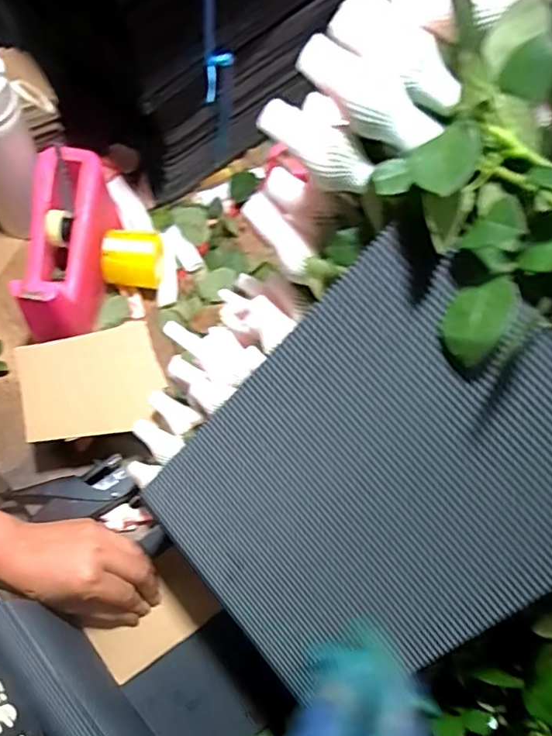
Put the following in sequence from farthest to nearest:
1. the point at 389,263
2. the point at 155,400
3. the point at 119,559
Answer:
the point at 155,400 → the point at 119,559 → the point at 389,263

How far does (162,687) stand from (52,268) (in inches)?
18.68

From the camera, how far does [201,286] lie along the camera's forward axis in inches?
27.07

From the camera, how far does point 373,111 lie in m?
0.350

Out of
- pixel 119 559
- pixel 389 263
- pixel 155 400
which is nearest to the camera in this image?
pixel 389 263

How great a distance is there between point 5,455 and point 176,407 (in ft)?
0.720

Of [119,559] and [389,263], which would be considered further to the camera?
[119,559]

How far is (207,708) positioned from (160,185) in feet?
1.971

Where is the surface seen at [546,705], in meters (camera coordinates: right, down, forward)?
(0.172, 0.222, 0.328)

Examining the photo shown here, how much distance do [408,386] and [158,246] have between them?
0.425m

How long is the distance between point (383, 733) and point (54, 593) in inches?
11.51

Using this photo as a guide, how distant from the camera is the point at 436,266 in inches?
13.38

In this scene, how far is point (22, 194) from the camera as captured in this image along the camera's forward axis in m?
0.696

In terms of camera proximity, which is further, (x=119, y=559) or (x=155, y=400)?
(x=155, y=400)

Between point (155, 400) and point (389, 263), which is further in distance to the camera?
point (155, 400)

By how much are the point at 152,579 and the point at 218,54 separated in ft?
1.737

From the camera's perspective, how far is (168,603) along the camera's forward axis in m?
0.474

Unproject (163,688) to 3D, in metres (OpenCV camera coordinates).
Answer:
(-0.106, 0.306, 0.440)

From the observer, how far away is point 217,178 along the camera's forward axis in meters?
0.769

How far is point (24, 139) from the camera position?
0.652 metres

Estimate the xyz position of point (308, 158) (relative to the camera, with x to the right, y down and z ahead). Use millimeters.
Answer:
(14, -114, 372)

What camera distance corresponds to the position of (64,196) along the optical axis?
2.097 ft

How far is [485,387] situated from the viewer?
12.70 inches
